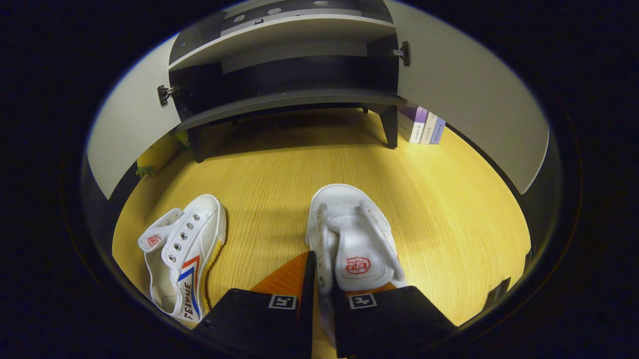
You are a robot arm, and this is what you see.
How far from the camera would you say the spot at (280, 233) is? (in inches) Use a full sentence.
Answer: The z-distance from the camera to the spot at (280, 233) is 7.5 inches.
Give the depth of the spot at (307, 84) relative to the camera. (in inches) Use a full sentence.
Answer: The z-distance from the camera to the spot at (307, 84) is 13.8 inches.
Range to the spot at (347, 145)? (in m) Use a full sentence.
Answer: The spot at (347, 145) has a depth from the camera of 0.328 metres.
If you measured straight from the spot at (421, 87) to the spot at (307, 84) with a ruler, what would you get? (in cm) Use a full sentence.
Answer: Measured in 3D, the distance from the spot at (421, 87) to the spot at (307, 84) is 30.8 centimetres.
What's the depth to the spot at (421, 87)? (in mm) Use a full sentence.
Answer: The camera is separated from the spot at (421, 87) by 144 millimetres.
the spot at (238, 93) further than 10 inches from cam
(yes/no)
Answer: yes
